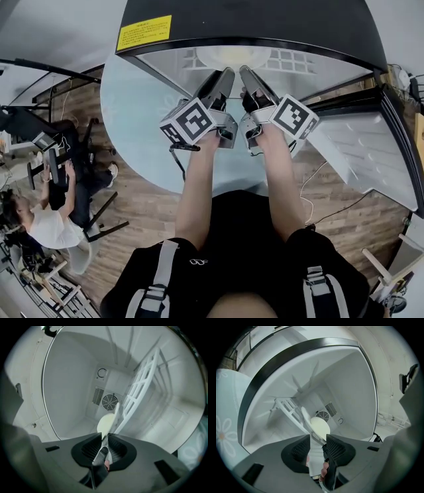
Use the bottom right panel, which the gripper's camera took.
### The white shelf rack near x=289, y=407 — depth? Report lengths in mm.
~99 millimetres.

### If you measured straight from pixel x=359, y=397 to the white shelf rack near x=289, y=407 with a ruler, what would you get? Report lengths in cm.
~20.3 centimetres.

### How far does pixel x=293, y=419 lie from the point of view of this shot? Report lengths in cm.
~8.2 centimetres.

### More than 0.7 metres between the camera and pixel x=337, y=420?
No.

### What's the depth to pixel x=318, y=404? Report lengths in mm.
~260 millimetres.

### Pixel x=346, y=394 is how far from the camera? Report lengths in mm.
~178 millimetres.

